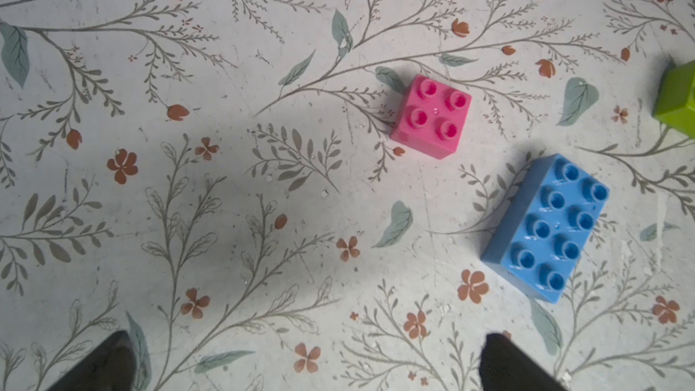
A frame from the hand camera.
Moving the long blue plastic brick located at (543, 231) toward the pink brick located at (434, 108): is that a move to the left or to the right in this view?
Left
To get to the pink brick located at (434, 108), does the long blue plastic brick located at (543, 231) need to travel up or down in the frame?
Up
